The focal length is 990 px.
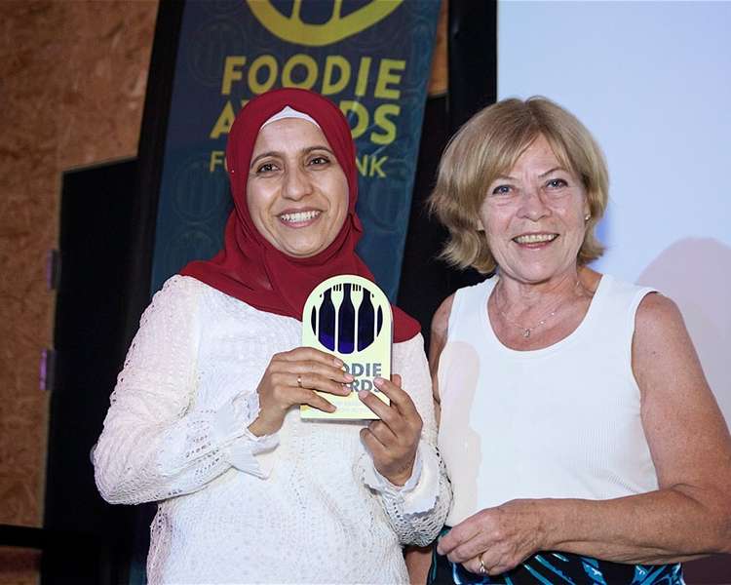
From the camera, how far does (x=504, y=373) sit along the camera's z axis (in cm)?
223

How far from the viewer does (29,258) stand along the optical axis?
165 inches

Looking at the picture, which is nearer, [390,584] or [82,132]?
[390,584]

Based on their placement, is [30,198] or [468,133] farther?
[30,198]

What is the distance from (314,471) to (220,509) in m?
0.20

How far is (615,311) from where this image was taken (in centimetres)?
214

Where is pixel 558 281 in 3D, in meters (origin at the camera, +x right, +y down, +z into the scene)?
(0.45, -0.03, 2.30)

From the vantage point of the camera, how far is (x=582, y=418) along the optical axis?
2.12 meters

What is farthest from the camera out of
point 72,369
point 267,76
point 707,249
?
point 72,369

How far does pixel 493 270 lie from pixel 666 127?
0.66 meters

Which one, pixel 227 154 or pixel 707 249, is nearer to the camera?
pixel 227 154

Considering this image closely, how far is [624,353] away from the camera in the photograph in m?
2.09

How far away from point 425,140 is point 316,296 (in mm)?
1456

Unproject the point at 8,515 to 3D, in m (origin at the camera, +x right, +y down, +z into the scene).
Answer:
(-1.50, 0.94, 4.18)

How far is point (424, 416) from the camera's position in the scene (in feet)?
7.12

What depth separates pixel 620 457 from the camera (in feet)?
6.86

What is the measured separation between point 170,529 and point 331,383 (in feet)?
1.67

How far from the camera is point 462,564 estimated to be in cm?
200

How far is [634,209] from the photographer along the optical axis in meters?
2.74

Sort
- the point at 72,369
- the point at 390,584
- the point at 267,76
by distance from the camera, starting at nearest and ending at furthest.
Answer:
the point at 390,584
the point at 267,76
the point at 72,369

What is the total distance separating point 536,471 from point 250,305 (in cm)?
71

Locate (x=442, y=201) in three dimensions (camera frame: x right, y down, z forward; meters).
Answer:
(0.19, -0.22, 2.45)

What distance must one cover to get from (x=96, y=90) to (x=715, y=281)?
2.61m
